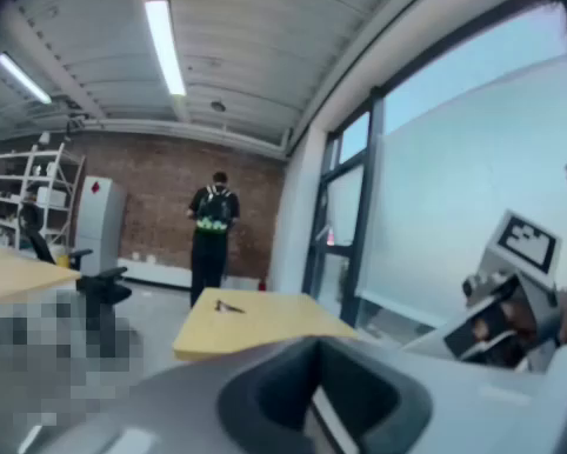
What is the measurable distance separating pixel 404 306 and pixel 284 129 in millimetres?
3082

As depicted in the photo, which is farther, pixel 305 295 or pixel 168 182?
pixel 168 182

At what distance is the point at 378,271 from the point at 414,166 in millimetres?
747

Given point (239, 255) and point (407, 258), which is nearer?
point (407, 258)

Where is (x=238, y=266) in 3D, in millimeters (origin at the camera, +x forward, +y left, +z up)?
(2990, 782, -659)

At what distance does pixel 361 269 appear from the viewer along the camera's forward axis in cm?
116.4

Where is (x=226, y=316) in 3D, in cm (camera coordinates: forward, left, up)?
(63.3, 23.0, -34.0)

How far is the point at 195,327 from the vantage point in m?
0.516

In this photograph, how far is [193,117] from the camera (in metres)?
2.856

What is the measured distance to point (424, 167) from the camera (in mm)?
858

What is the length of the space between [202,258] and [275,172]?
6.682 feet

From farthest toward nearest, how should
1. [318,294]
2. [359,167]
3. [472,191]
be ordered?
[318,294] → [359,167] → [472,191]

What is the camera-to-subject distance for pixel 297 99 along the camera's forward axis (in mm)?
2178

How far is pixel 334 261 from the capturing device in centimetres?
185.2

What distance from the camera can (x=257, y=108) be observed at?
99.19 inches

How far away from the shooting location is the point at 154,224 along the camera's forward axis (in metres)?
2.744

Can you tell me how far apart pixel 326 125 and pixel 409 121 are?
1.293 metres
